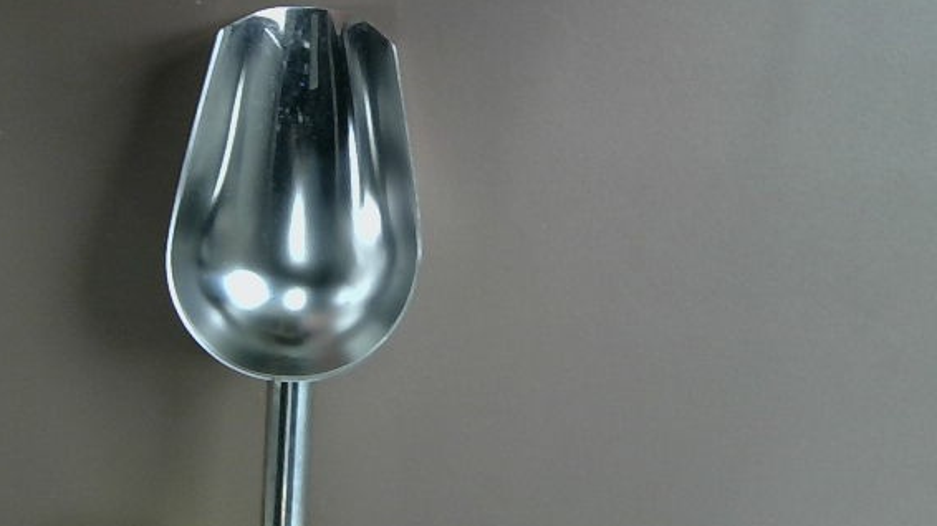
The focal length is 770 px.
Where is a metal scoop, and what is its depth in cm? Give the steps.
Position in the image: (292, 258)
Edges: (168, 266), (399, 315)
Size in the image = sqrt((399 - 168)^2 + (315 - 266)^2) = 236 px
Actual size ≈ 9.4 cm
Depth = focal length * actual size / size in the image = 770 * 9.4 / 236 = 30.7 cm
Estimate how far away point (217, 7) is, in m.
0.316
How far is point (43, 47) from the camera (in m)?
0.316
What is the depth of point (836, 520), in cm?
37.5
